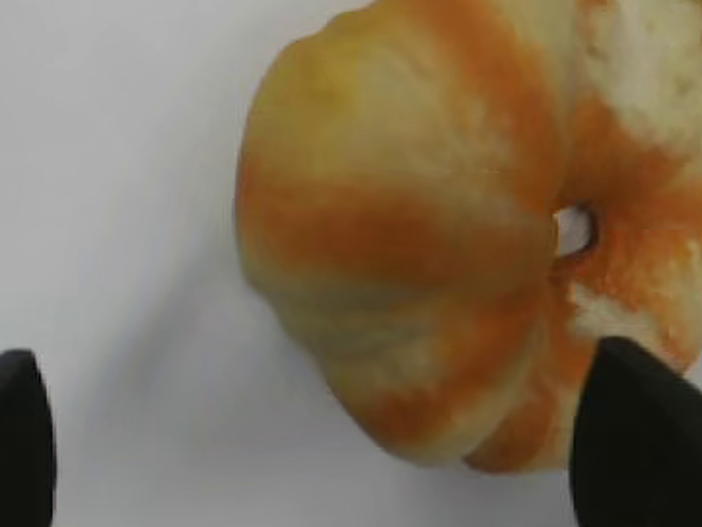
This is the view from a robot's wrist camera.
Could you figure out which of the croissant at (483, 203) and the point at (245, 306) is farther away?
the point at (245, 306)

Tell me the distance from the viewpoint to the point at (502, 492). Answer in centimeters.
20 cm

How much further from the lens than the point at (623, 459) is the point at (475, 51)? Answer in centimeters.
3 cm

What's the length of the vector from the point at (245, 306) to the croissant at (483, 203)? Answer in centimeters.
7 cm

